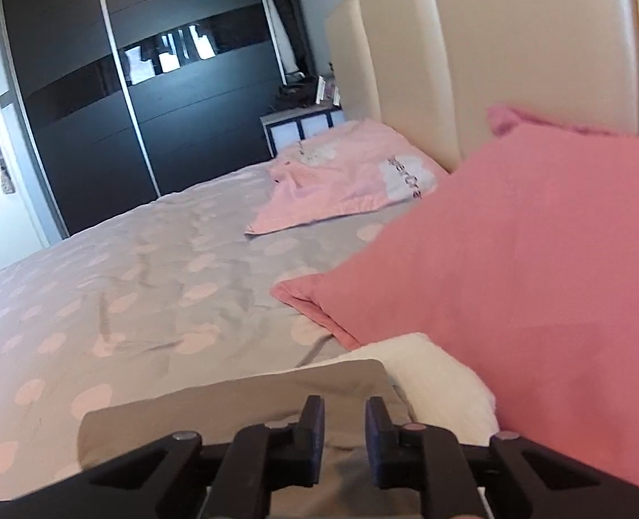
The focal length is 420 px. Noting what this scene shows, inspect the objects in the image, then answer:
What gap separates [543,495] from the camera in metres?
0.06

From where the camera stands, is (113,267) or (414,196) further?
(113,267)

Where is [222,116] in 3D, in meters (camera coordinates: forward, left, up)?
(2.262, 0.553, 0.815)

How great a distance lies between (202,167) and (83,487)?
2441 millimetres

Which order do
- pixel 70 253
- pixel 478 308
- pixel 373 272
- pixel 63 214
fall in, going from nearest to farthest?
pixel 478 308 → pixel 373 272 → pixel 70 253 → pixel 63 214

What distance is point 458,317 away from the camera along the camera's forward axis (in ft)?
1.04

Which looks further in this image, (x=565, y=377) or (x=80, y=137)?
(x=80, y=137)

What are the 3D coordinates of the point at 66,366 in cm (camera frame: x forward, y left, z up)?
(58.2, 41.6, -16.1)

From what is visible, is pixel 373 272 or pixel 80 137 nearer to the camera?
pixel 373 272

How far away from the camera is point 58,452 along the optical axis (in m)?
0.40

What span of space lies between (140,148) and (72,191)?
513 mm

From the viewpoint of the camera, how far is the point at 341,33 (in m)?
1.26

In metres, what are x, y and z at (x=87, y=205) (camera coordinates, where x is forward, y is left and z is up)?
(2.284, 1.410, 0.360)

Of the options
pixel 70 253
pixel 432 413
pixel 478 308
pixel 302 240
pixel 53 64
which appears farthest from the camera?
pixel 53 64

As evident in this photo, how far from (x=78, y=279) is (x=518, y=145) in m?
1.01

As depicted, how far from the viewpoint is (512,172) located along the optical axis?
0.39 metres

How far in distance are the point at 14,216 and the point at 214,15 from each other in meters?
1.69

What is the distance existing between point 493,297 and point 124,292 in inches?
28.34

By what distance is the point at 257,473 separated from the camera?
70 mm

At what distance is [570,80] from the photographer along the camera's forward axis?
42.3 centimetres

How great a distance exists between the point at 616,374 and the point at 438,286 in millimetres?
181

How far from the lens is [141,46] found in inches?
79.57

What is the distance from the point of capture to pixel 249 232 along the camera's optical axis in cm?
86.6
